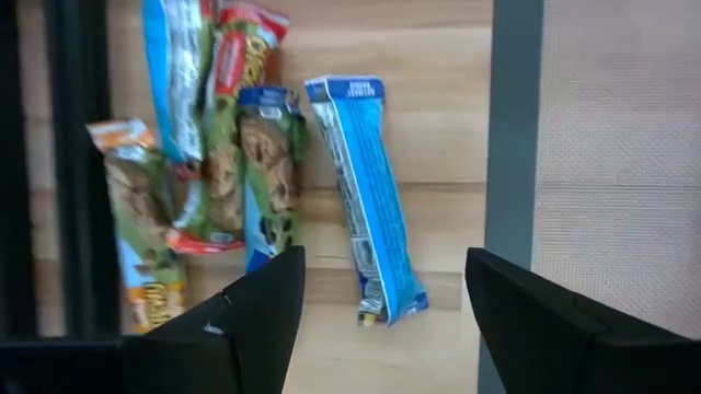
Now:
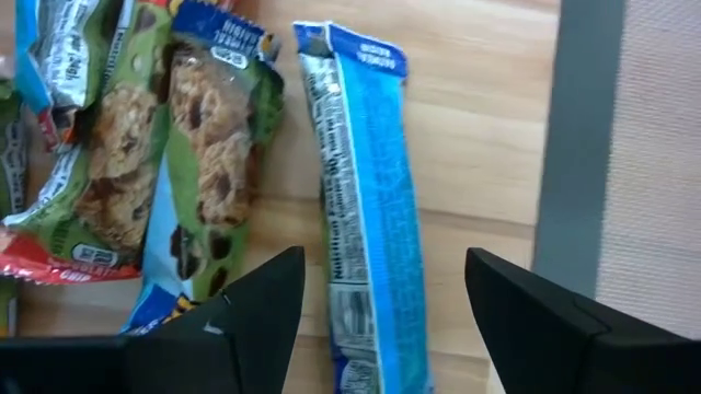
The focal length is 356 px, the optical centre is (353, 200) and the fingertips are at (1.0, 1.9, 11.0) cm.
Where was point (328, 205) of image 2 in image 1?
[342, 192]
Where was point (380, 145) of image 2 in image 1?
[367, 152]
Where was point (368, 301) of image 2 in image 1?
[371, 246]
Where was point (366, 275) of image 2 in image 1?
[367, 231]
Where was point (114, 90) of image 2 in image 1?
[214, 148]
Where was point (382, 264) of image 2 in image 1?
[376, 224]
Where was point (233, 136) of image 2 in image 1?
[282, 161]
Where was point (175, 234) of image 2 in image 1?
[261, 222]
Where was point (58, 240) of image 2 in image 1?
[202, 232]
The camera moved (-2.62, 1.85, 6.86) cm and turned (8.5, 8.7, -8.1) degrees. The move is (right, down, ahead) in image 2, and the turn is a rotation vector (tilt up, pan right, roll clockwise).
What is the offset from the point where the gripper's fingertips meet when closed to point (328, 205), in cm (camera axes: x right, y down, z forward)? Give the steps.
In image 1: (342, 192)
Lens distortion: small
With the camera's turn undone = (342, 192) rotated by (-8.5, -8.7, 8.1) degrees = (284, 240)
Shift in x = 284 - 328 = -44 px
Pixels from centre = 284 - 353 = -69 px
Depth = (focal length * move right - pixels from centre * move ahead) / shift = (356 * (-2.62) - (-69) * 6.86) / (-44) = (-932.72 - (-473.34)) / (-44) = -459.38 / (-44) = 10.4 cm
Right of the camera = (x - centre x) * depth / focal length = (328 - 353) * 10.4 / 356 = -0.7 cm
Down from the camera = (y - centre y) * depth / focal length = (205 - 200) * 10.4 / 356 = 0.1 cm
Offset = (right, down, depth) - fingertips = (-0.7, 0.1, 10.4) - (1.0, 1.9, 11.0) = (-1.7, -1.8, -0.6) cm
Between the fingers? no
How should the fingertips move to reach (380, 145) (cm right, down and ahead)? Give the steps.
In image 1: (367, 152)
Lens distortion: small
With the camera's turn undone = (367, 152) rotated by (-8.5, -8.7, 8.1) degrees = (316, 204)
Shift in x = 316 - 380 = -64 px
Pixels from centre = 316 - 353 = -37 px
Depth = (focal length * move right - pixels from centre * move ahead) / shift = (356 * (-2.62) - (-37) * 6.86) / (-64) = (-932.72 - (-253.82)) / (-64) = -678.9 / (-64) = 10.6 cm
Right of the camera = (x - centre x) * depth / focal length = (380 - 353) * 10.6 / 356 = 0.8 cm
Down from the camera = (y - centre y) * depth / focal length = (145 - 200) * 10.6 / 356 = -1.6 cm
Offset = (right, down, depth) - fingertips = (0.8, -1.6, 10.6) - (1.0, 1.9, 11.0) = (-0.2, -3.5, -0.4) cm
Between the fingers? no
